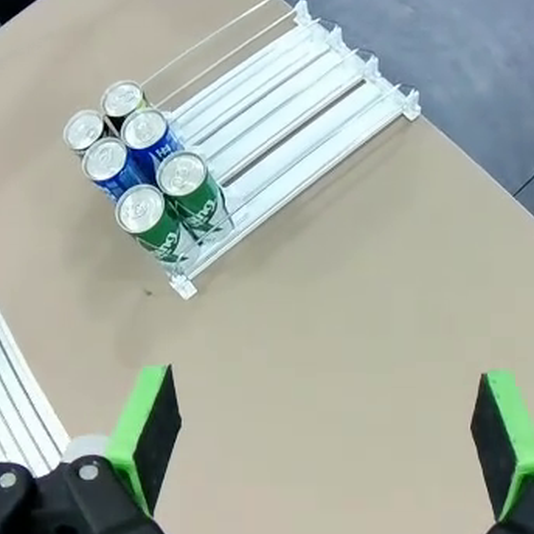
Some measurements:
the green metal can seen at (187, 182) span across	5 cm.
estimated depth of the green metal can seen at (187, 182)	54 cm.
